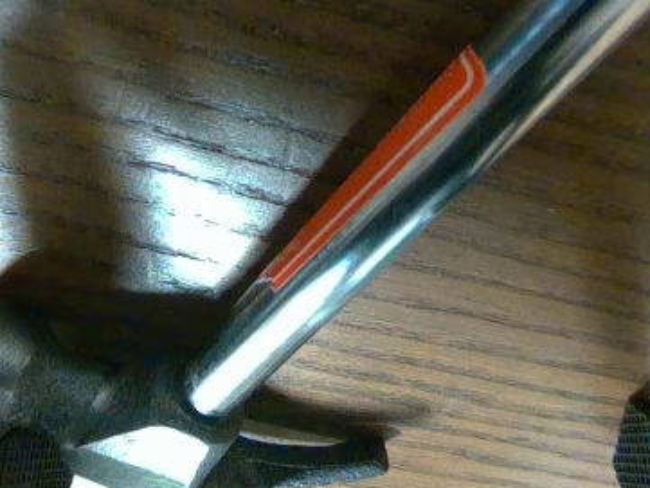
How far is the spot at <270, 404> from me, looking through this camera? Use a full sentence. The z-distance from the camera to the spot at <270, 404> is 3.8 inches.
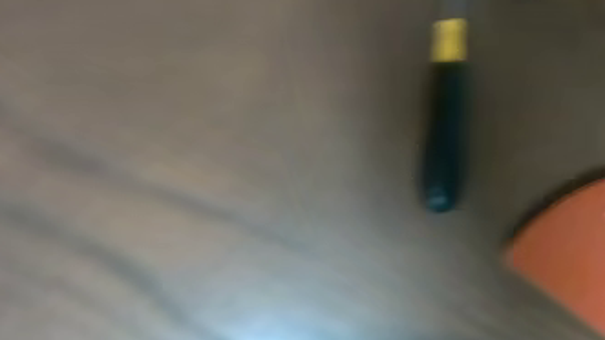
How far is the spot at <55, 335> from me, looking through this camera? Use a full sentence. The z-distance from the camera to the spot at <55, 335> is 12.7 inches.
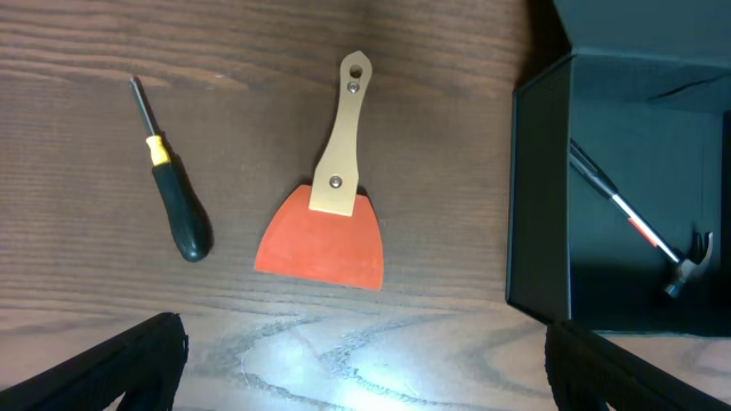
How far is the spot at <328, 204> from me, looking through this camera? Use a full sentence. The z-distance from the camera to the spot at <328, 204> is 11.1 inches.
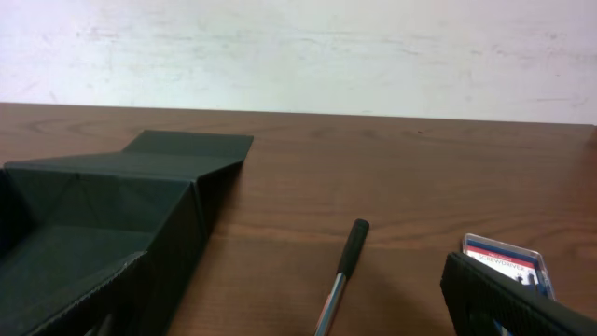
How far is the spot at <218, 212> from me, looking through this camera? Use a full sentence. The z-distance from the camera to the spot at <218, 212> is 14.4 inches.
